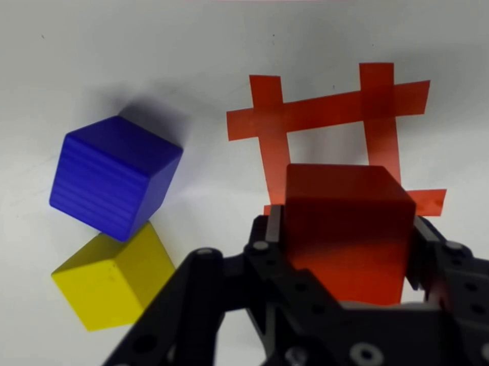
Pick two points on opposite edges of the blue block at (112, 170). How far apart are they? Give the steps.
Physical size ≈ 6.9 cm
Edges: (85, 224), (136, 124)
Apparent size = sqrt((136 - 85)^2 + (224 - 124)^2) = 112 px
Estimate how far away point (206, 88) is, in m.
0.21
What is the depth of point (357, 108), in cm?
20.5
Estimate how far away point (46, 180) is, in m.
0.26
